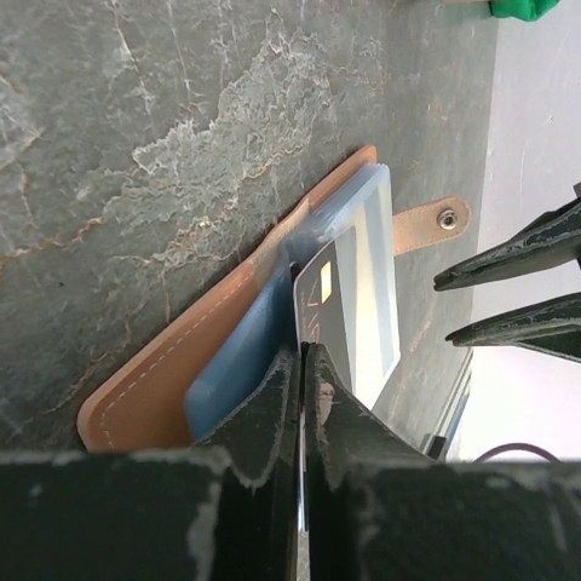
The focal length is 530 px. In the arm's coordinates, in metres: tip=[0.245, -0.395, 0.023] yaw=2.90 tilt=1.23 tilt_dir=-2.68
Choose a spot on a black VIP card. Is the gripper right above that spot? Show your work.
Black VIP card: at (317, 283)
Spot straight below the gripper: (257, 350)
Offset right in the image ≈ 0.007 m
Offset up in the image ≈ 0.020 m
Image right, in the arm's axes = (cos(yaw), sin(yaw)) = (cos(2.90), sin(2.90)) = (-0.971, 0.239)
Image up, in the arm's axes = (-sin(yaw), cos(yaw)) = (-0.239, -0.971)
Move = offset right × image right + offset up × image up = 0.007 × (-0.971, 0.239) + 0.020 × (-0.239, -0.971) = (-0.012, -0.018) m
Goal = tip + move = (0.245, -0.395) + (-0.012, -0.018) = (0.233, -0.413) m
Distance to move = √((-0.012)² + (-0.018)²) = 0.022 m
Lined up (within 0.02 m)? 0.022 ≥ 0.02, so no
